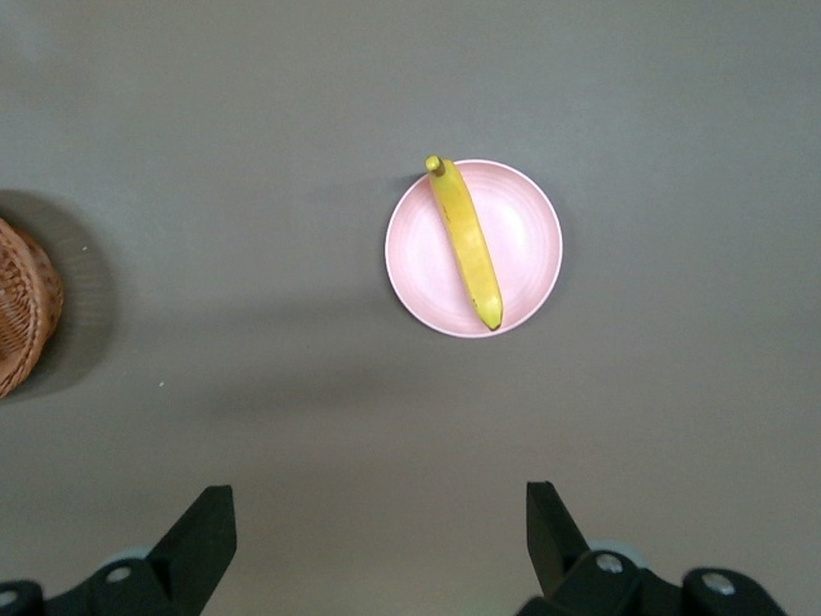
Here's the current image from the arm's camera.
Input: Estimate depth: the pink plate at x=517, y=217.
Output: 557 mm, roughly.
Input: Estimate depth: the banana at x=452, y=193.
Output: 523 mm, roughly.
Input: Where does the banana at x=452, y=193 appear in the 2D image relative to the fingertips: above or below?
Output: In the 2D image, the banana at x=452, y=193 is above the fingertips.
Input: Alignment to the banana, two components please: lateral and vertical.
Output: Correction is 55 mm to the right and 140 mm up.
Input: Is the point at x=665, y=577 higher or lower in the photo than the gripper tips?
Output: In the photo, the point at x=665, y=577 appears lower than the gripper tips.
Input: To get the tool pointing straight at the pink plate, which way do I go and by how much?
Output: The offset is 131 mm to the right and 117 mm up.
